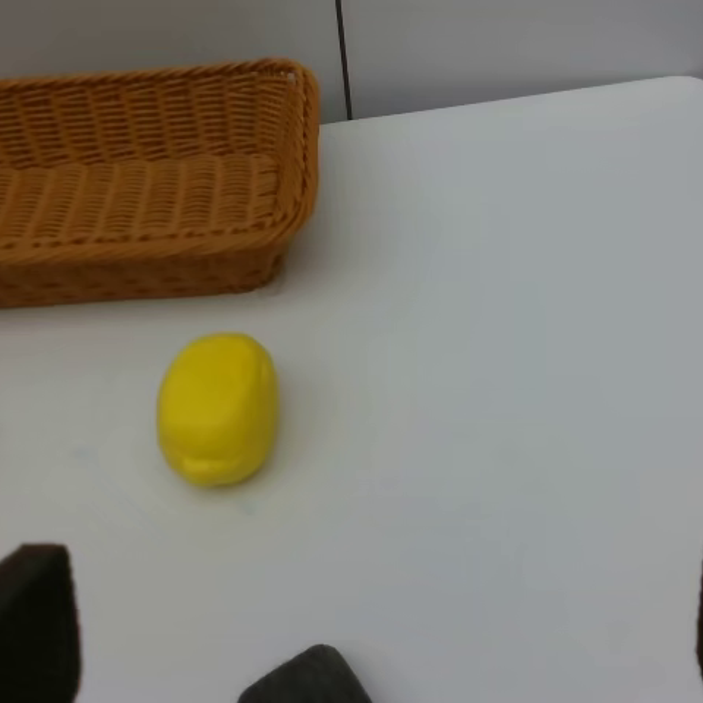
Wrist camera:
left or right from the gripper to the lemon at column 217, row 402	Left
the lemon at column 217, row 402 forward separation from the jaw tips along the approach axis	28.3 cm
